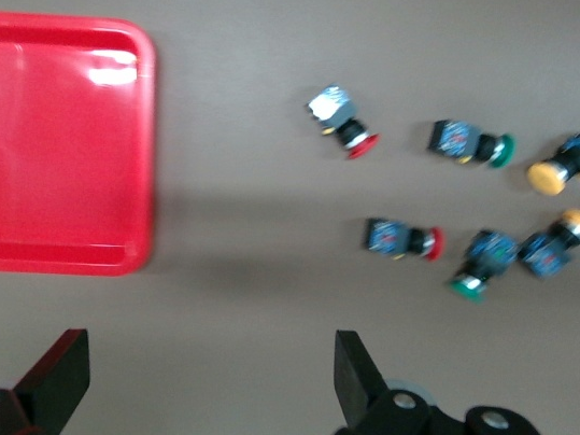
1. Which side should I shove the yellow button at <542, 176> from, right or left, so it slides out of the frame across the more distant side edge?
Right
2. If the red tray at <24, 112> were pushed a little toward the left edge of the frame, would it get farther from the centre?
Yes
